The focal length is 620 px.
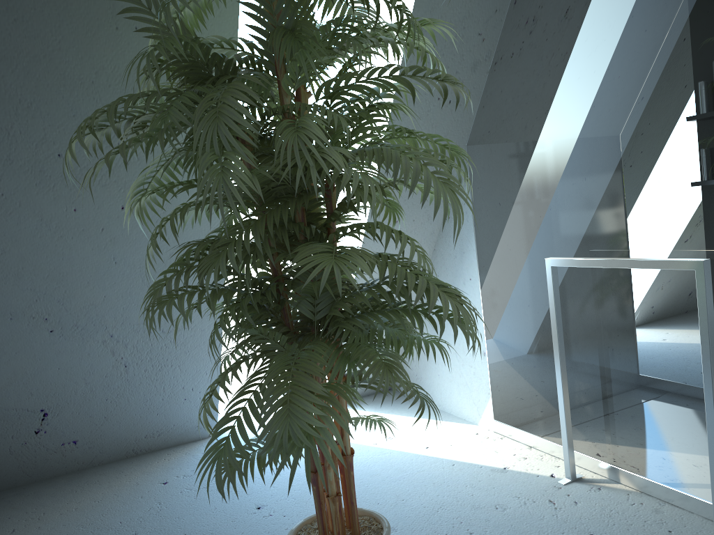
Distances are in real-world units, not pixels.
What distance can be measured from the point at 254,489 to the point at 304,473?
0.77 feet

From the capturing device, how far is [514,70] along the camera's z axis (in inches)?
98.3

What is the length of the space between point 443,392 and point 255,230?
2.18 meters

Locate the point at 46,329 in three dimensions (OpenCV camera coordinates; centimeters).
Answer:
(-125, 25, 249)

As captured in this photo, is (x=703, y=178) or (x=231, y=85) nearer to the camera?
(x=231, y=85)

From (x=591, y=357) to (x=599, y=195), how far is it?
614mm

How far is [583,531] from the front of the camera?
79.1 inches

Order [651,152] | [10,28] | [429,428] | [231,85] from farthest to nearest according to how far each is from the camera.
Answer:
[429,428], [651,152], [10,28], [231,85]

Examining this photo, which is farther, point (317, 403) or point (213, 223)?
point (213, 223)

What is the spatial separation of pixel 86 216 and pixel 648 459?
7.18 ft

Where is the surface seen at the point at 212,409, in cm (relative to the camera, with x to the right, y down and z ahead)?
(-76, 75, 325)

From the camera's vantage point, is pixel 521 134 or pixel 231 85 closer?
pixel 231 85

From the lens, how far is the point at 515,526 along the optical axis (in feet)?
6.83

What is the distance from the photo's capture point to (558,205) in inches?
94.0

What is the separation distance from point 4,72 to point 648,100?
199cm

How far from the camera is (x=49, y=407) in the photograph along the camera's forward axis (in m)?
2.75

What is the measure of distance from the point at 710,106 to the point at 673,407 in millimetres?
966

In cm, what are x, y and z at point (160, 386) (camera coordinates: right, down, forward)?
(-94, 58, 298)

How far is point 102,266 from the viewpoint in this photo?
2420mm

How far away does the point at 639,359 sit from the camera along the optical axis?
215 centimetres

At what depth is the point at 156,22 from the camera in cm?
146

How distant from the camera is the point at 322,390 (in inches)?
51.9

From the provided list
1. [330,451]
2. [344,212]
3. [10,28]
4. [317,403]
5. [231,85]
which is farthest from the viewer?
[10,28]
